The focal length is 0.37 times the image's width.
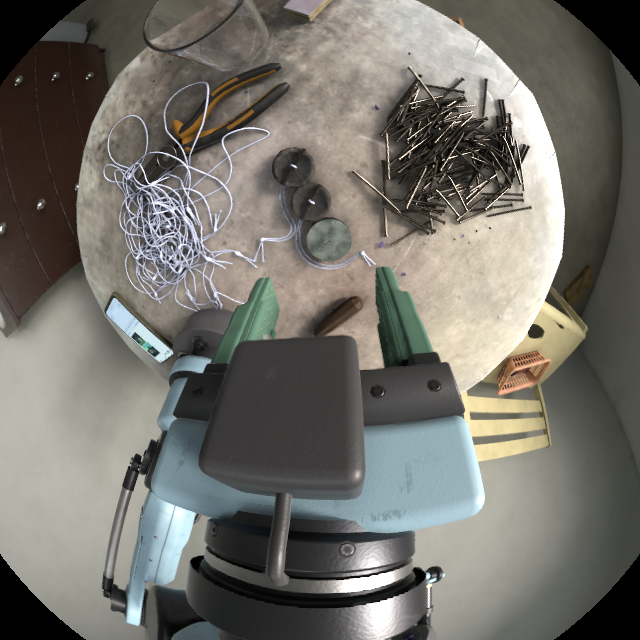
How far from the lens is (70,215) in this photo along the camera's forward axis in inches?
17.37

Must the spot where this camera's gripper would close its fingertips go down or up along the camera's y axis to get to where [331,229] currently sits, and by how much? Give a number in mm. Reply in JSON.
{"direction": "up", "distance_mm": 72}

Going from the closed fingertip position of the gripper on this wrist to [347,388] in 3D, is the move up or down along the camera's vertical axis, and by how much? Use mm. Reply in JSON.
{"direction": "down", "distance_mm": 34}

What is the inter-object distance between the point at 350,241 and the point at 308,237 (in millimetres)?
44

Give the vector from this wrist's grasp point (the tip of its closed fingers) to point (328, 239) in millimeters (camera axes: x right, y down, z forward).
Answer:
(6, -64, 83)

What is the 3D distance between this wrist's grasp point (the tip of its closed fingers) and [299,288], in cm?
14.1

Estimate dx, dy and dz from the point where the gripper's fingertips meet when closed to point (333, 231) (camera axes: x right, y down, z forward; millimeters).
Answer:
(11, -70, 76)

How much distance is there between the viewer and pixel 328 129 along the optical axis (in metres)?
0.174

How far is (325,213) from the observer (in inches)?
8.69

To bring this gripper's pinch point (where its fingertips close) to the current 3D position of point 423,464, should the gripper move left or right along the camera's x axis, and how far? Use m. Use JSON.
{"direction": "right", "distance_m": 0.022}

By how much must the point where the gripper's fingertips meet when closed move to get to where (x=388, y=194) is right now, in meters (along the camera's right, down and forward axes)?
(0.066, -0.107, 0.056)

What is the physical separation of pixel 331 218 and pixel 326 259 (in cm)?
4.6

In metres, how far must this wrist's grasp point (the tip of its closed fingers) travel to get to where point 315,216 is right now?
0.106

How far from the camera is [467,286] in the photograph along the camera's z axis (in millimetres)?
276

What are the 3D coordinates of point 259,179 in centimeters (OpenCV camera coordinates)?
(-6.1, -14.3, 20.8)

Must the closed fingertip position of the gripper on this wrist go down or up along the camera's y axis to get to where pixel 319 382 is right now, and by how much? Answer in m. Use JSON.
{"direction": "down", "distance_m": 0.033}

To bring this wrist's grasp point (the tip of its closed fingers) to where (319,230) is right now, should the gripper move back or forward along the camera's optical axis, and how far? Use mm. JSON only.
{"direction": "forward", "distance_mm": 76}

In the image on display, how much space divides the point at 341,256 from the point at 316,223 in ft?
0.150

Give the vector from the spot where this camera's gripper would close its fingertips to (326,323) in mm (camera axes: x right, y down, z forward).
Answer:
(5, 25, 150)

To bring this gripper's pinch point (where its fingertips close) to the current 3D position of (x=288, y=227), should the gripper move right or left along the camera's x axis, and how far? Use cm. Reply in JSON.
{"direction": "left", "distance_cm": 3.7}
